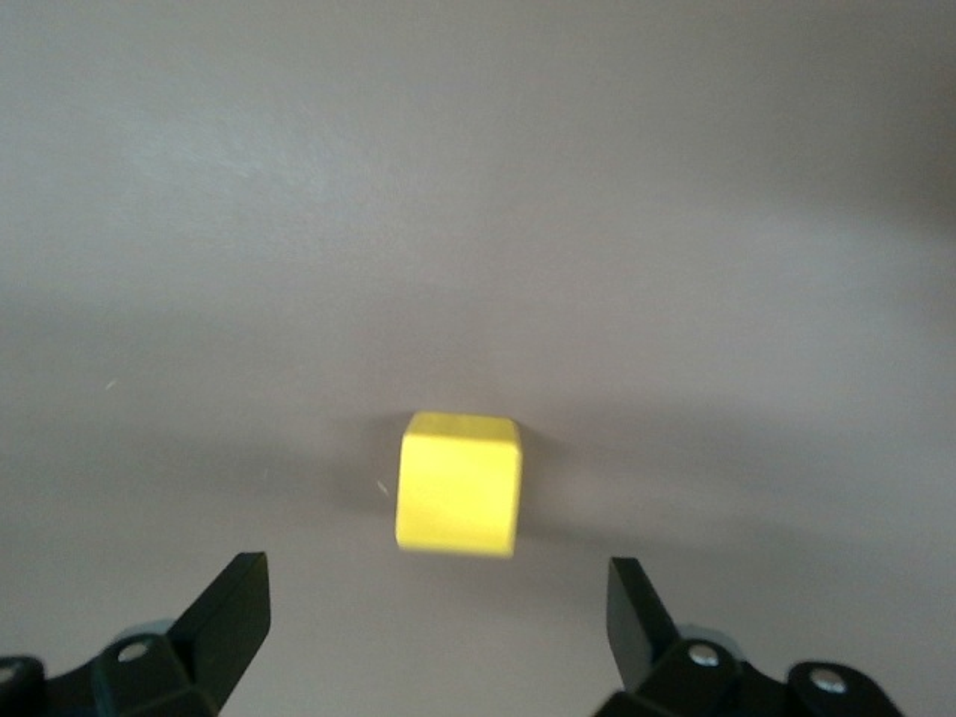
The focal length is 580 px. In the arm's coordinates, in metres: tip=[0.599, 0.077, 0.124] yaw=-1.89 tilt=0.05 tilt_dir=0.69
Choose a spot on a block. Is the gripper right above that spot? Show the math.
Block: at (459, 471)
Spot straight below the gripper: (462, 487)
Offset right in the picture: about -0.001 m
Offset up in the picture: about 0.007 m
Picture right, in the arm's axes = (cos(yaw), sin(yaw)) = (cos(-1.89), sin(-1.89)) = (-0.314, -0.949)
Picture up, in the arm's axes = (-sin(yaw), cos(yaw)) = (0.949, -0.314)
Move = offset right * picture right + offset up * picture up = -0.001 * (-0.314, -0.949) + 0.007 * (0.949, -0.314) = (0.007, -0.001) m
Target = tip + move = (0.599, 0.077) + (0.007, -0.001) = (0.606, 0.076) m
Length of the move = sqrt(0.007^2 + (-0.001)^2) = 0.007 m
Lined up (within 0.02 m)? 0.007 < 0.02, so yes
